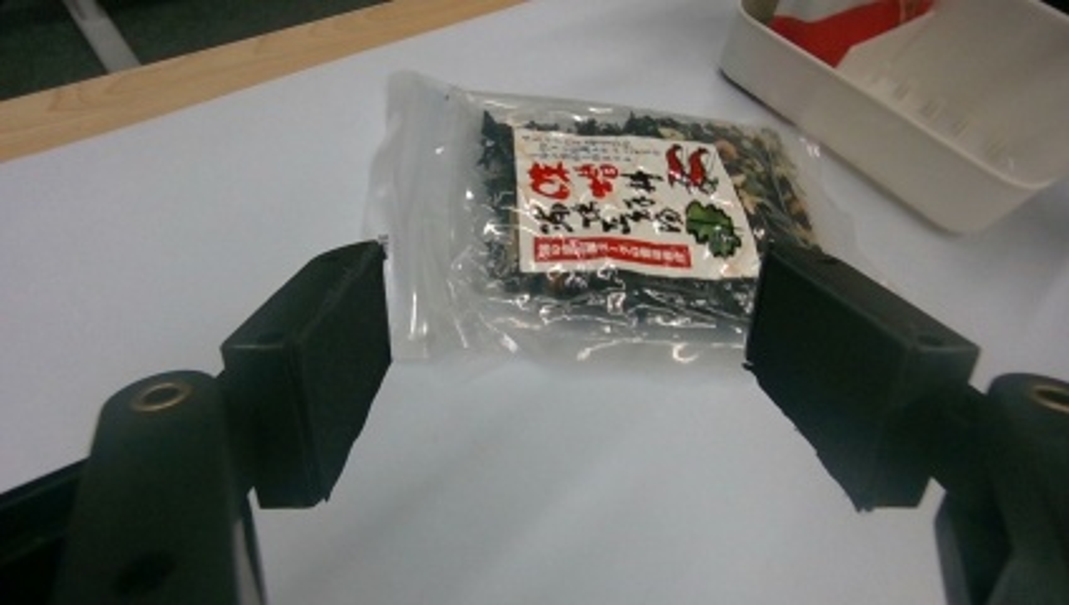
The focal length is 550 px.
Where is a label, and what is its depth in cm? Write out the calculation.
Position in the image: (629, 205)
Endpoints: (517, 200), (741, 209)
Span in the image = √((741 − 517)² + (209 − 200)²) = 224 px
True span ≈ 11.8 cm
Distance from the camera = focal length × true span / span in the image = 550 × 11.8 / 224 = 29.0 cm
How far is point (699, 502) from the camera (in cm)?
22.6
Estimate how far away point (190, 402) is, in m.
0.068
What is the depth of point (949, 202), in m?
0.338
